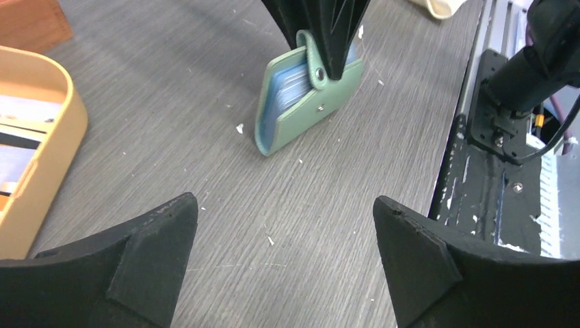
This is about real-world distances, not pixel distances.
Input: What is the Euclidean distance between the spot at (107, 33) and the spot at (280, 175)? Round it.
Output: About 9 in
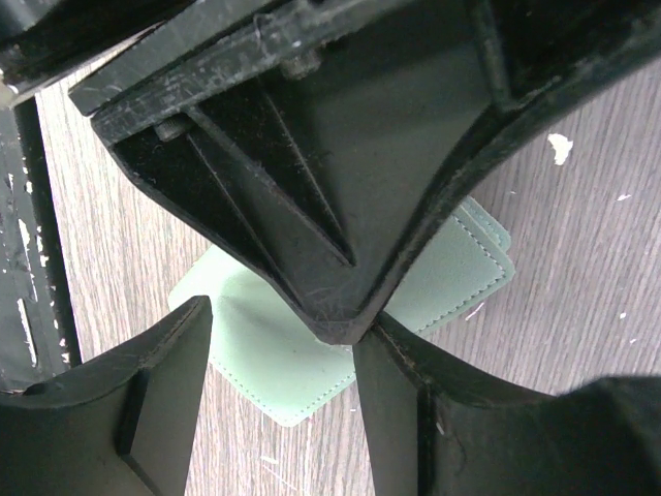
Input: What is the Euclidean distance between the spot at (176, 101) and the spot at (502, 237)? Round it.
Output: About 5 in
